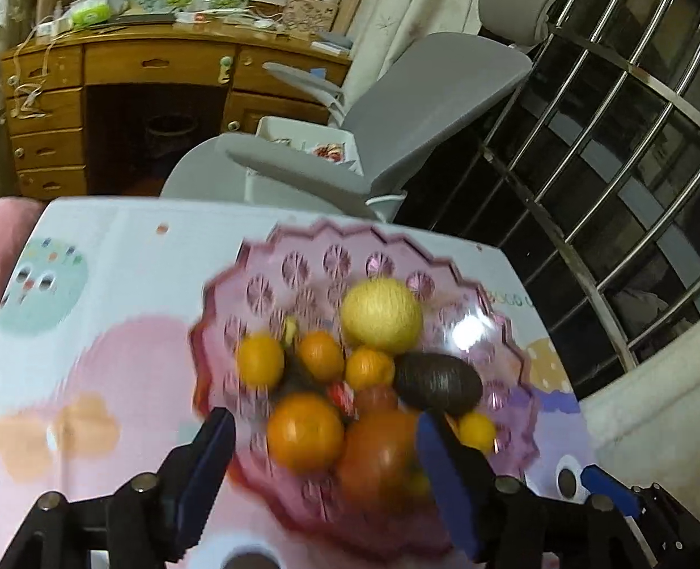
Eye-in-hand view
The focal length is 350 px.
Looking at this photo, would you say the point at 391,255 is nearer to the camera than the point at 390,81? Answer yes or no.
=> yes
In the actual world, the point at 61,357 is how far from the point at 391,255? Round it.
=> 31 centimetres
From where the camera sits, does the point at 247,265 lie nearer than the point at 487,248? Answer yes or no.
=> yes
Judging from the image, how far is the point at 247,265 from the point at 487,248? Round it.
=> 42 centimetres
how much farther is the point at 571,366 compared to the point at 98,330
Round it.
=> 31 centimetres
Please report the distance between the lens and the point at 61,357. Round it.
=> 20 centimetres
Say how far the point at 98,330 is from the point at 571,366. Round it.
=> 69 centimetres
